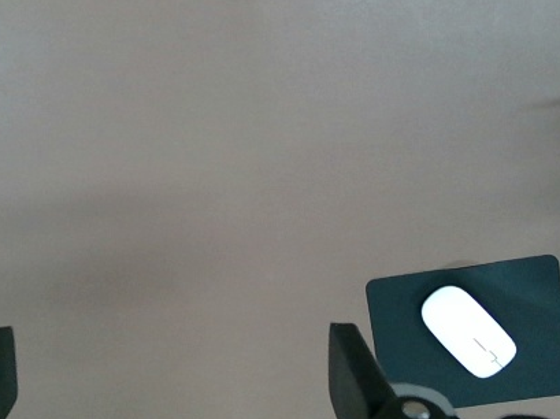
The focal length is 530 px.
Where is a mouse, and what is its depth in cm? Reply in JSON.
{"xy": [460, 323], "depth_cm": 55.8}
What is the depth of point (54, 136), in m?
0.584
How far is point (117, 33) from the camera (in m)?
0.568
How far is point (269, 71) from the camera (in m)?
0.562
